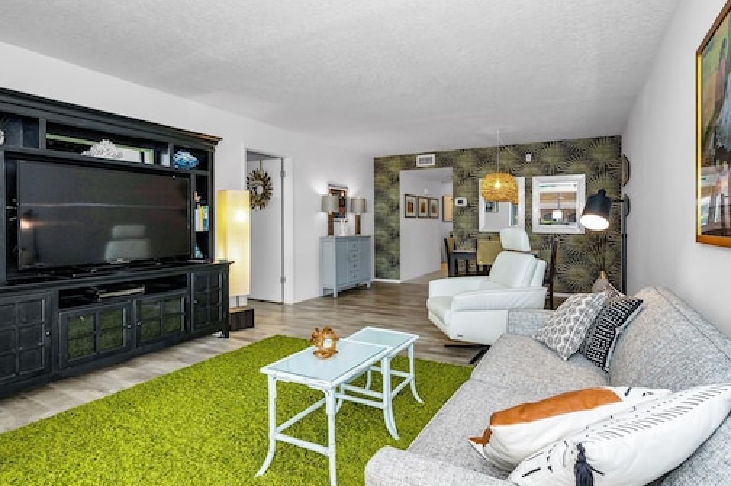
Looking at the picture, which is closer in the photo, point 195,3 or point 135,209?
point 195,3

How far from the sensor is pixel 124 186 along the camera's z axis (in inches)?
151

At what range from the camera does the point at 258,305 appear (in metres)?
6.39

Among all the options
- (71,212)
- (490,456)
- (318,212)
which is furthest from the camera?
(318,212)

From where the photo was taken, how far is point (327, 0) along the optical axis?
108 inches

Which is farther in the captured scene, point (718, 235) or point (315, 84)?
point (315, 84)

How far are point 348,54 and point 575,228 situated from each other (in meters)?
5.01

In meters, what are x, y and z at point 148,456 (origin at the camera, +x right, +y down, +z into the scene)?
(-1.05, 1.04, 2.13)

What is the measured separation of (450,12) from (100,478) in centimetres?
317

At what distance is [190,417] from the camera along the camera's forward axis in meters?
2.58

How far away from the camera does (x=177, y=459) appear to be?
6.89 ft

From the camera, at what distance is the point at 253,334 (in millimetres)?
4661

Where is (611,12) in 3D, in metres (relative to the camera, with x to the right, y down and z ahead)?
(1.56, -1.46, 2.81)

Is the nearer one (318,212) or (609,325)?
(609,325)

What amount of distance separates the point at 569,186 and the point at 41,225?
6745mm

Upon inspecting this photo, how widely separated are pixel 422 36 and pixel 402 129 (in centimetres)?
305

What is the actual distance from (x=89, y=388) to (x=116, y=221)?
1.38m

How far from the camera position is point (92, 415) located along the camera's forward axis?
2614mm

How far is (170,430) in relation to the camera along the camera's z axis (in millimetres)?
2415

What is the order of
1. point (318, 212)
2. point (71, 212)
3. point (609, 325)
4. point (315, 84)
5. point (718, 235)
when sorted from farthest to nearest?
1. point (318, 212)
2. point (315, 84)
3. point (71, 212)
4. point (609, 325)
5. point (718, 235)

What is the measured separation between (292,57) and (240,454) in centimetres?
292

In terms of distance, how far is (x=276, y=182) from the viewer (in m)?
6.60

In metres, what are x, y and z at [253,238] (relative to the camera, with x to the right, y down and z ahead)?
(-1.73, -0.05, 6.90)
